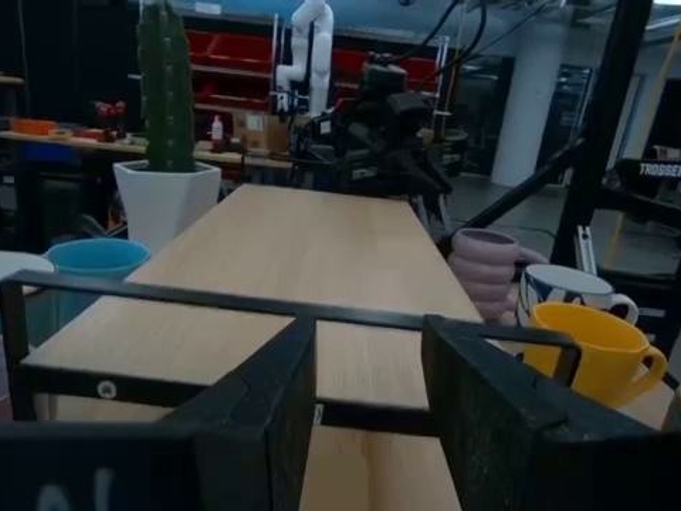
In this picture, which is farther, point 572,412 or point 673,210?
point 673,210

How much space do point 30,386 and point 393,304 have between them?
0.16 metres

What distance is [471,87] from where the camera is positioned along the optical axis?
4.88 m

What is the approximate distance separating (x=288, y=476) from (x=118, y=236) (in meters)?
0.69

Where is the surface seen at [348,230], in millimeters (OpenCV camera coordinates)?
(6, -20, 379)

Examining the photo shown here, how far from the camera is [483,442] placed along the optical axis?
0.245ft

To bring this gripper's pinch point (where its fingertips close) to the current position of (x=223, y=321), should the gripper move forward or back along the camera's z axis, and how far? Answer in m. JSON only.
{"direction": "forward", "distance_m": 0.089}

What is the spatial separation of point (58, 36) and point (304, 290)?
4.42 meters

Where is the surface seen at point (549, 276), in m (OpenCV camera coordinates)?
(0.216, 0.021, 0.475)

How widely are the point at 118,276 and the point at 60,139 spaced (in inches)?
111.26

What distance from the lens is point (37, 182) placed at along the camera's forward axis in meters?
2.69

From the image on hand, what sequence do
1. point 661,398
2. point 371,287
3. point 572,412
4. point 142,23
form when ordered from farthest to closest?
point 142,23
point 661,398
point 371,287
point 572,412

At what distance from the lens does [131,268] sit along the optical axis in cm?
40.0

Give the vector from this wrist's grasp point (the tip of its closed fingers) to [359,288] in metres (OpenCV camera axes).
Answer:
(0.002, -0.002, 0.147)

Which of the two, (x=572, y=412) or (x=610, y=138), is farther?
(x=610, y=138)

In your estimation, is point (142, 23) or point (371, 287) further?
point (142, 23)

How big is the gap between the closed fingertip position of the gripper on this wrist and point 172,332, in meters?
0.11

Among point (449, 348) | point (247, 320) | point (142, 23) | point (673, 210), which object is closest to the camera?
point (449, 348)

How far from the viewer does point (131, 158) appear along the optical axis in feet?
8.71

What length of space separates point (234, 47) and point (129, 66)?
871 mm

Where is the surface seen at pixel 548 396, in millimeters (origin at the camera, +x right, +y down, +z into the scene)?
(30, 21, 67)

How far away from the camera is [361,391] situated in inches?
6.59

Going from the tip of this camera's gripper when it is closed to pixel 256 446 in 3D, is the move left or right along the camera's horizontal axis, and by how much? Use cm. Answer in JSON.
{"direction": "left", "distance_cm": 1.9}

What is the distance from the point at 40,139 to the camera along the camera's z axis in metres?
2.70

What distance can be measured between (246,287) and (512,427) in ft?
0.62

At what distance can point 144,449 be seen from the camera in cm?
3.4

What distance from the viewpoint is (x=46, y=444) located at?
3.4cm
